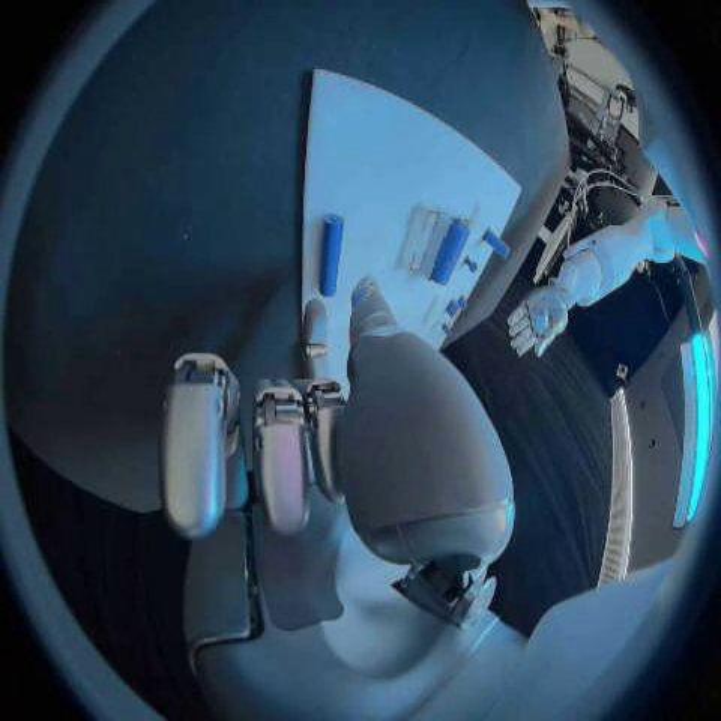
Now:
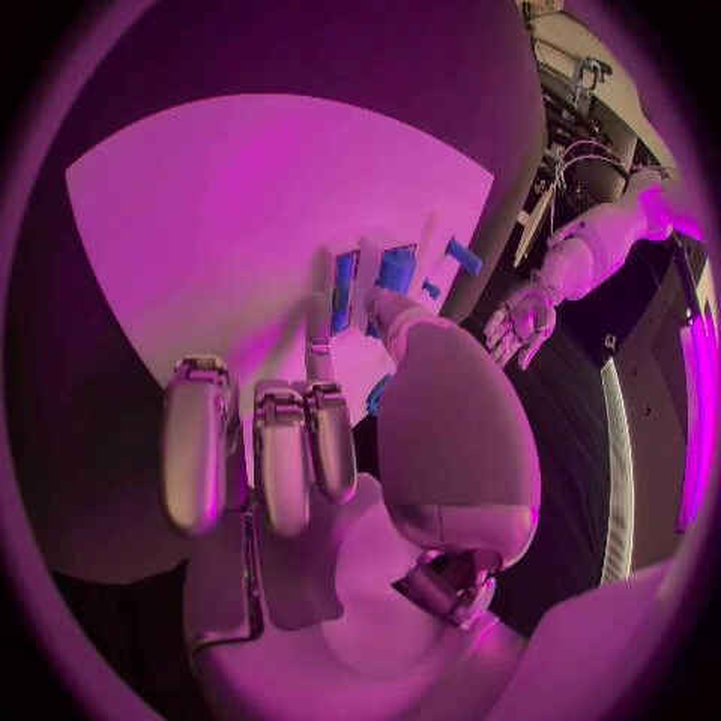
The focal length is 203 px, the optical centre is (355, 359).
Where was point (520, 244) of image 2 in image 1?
[541, 260]
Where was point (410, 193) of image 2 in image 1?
[465, 186]
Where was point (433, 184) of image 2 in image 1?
[479, 183]
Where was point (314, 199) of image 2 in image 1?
[417, 172]
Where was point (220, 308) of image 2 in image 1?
[352, 219]
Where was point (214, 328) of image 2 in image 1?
[343, 232]
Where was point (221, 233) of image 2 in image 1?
[370, 169]
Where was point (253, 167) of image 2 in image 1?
[395, 139]
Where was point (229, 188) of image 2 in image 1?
[381, 145]
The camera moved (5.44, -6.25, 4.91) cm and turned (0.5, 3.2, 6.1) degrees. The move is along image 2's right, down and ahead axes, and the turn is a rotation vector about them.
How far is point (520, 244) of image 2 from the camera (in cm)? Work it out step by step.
Same point in image 1: (541, 260)
Lens distortion: too large to triangulate
Depth by eye ≈ 113.6 cm
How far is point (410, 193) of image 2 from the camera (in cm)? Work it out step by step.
Same point in image 1: (465, 186)
Lens distortion: too large to triangulate
Depth by eye ≈ 14.1 cm
